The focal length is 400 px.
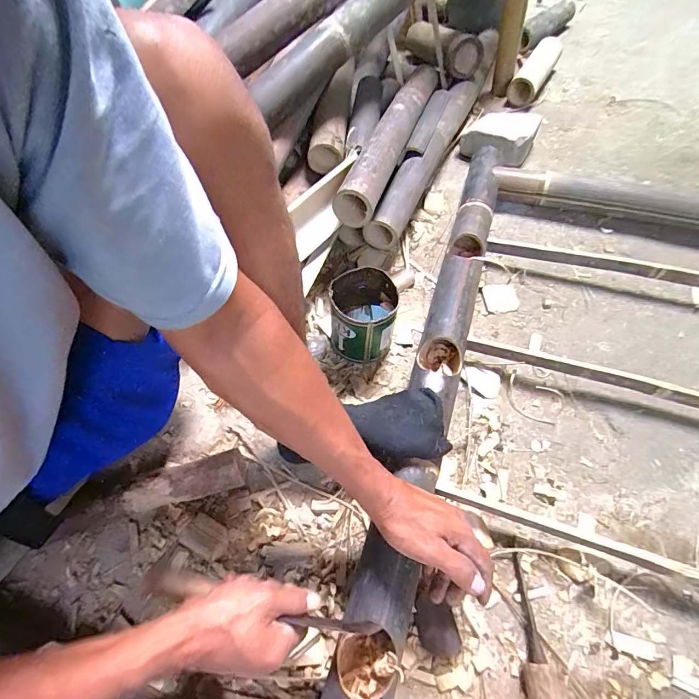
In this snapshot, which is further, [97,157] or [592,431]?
[592,431]

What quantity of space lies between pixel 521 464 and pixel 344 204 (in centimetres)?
46.4

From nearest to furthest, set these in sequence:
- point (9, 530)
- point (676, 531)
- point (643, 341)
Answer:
1. point (9, 530)
2. point (676, 531)
3. point (643, 341)

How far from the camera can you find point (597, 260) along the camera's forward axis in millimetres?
674

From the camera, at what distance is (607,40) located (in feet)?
3.575

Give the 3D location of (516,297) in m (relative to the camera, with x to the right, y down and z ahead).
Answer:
(0.291, -0.090, 0.700)

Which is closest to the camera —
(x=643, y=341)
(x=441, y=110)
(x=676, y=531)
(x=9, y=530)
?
(x=9, y=530)

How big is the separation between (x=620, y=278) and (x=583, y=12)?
1.219m

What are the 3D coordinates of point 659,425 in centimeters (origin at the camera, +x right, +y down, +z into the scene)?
(43.4, 10.6, 56.1)

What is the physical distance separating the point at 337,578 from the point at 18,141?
19.45 inches

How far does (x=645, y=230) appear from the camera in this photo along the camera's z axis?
737 millimetres

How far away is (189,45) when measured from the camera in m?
0.248

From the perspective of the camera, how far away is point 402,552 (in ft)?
1.262

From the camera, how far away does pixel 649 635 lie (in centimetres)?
44.1

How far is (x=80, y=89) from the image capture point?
16.9cm

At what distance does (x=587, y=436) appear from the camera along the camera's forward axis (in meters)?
0.566

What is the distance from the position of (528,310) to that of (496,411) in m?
0.204

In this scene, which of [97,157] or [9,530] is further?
[9,530]

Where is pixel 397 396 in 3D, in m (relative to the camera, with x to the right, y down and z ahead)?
(0.063, 0.062, 0.527)

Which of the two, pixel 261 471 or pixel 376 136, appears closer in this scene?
pixel 261 471

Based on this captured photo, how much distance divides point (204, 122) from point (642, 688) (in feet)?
2.176

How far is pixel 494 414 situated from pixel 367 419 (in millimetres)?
210

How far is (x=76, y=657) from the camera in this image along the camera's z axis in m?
0.295
